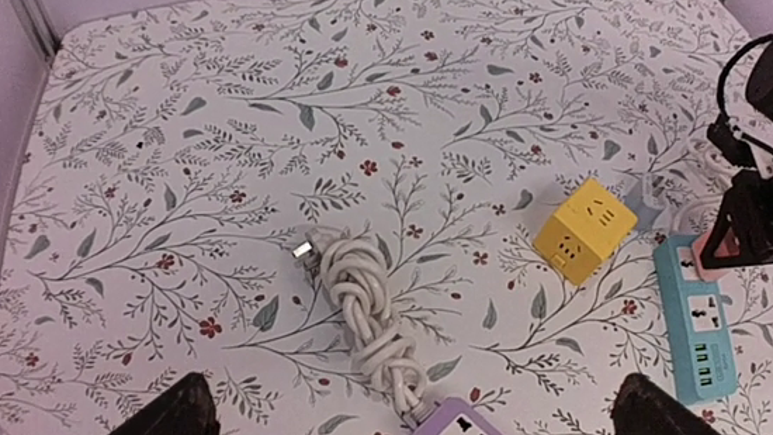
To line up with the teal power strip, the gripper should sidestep right.
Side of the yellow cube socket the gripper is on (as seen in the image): left
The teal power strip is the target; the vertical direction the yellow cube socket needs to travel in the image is down.
